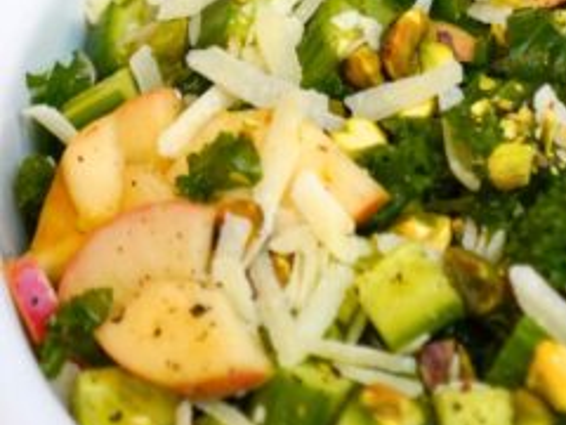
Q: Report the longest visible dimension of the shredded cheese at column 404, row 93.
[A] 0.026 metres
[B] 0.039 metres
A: [A] 0.026 metres
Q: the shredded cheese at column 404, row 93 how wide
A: 0.006 metres
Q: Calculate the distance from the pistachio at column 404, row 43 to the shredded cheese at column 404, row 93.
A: 0.016 metres
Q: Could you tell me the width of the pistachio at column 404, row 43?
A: 0.008 metres
